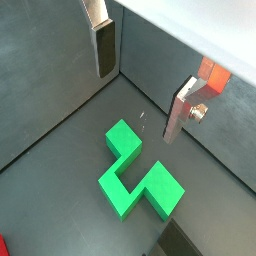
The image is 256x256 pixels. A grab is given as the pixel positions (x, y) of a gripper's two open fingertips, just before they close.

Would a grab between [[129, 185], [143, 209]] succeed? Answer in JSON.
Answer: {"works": true}

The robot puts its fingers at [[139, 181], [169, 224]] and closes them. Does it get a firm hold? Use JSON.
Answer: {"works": false, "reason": "blocked"}

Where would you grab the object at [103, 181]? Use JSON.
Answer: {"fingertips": [[104, 209], [126, 184]]}

